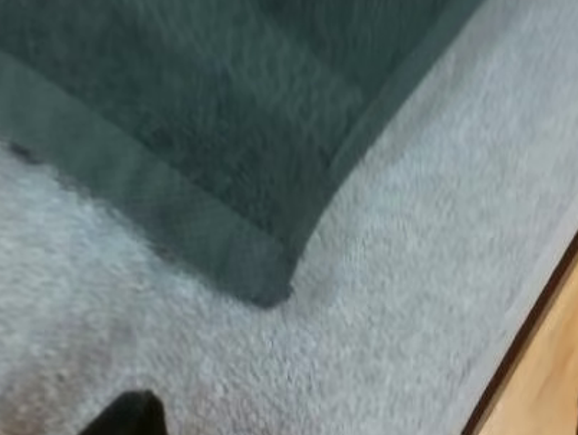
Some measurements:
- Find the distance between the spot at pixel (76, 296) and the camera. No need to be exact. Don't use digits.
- Twenty-two centimetres
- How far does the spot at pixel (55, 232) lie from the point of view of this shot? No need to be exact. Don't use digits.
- Twenty-two centimetres
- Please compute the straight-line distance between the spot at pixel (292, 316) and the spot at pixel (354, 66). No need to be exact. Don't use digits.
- Seven centimetres
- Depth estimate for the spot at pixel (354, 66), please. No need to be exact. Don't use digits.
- Twenty-five centimetres
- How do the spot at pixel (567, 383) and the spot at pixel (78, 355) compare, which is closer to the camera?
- The spot at pixel (78, 355)
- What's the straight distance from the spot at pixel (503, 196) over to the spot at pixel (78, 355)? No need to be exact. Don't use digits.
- Thirteen centimetres
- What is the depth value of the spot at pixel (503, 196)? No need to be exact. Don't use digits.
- Twenty-six centimetres
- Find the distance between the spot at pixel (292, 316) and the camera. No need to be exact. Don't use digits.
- Twenty-three centimetres
